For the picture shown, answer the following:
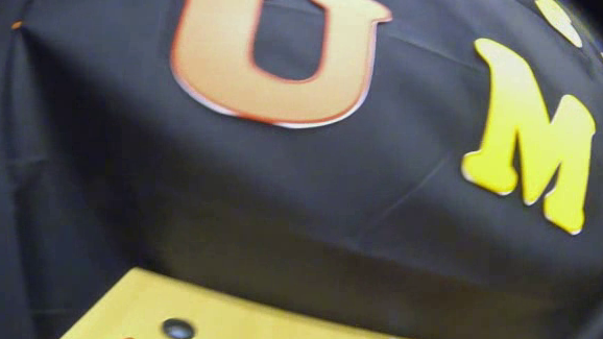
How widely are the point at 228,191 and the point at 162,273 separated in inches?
9.78

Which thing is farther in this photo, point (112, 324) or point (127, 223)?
point (127, 223)

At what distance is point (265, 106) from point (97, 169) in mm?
309

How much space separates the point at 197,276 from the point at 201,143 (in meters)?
0.286

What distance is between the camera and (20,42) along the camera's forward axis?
40.5 cm

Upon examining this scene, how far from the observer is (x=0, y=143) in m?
0.403

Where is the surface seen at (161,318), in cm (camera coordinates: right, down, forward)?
(-20.7, 25.6, 42.4)

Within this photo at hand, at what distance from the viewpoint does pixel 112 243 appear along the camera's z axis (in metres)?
0.546

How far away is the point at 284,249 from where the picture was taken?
53.3cm

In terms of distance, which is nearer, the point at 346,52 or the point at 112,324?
the point at 112,324

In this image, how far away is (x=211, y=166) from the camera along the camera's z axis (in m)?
0.496

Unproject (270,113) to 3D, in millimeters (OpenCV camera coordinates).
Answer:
(-41, -96, 496)

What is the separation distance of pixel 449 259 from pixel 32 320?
2.729 feet

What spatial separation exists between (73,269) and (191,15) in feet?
1.946

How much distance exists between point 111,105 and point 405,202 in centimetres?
49.4

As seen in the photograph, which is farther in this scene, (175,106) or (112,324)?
(175,106)

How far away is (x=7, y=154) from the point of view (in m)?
0.418

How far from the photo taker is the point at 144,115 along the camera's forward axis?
0.474 meters

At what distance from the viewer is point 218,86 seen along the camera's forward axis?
0.485 meters

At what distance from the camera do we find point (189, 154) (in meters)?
0.491

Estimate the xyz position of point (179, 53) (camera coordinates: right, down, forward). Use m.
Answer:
(-0.167, -0.215, 0.475)
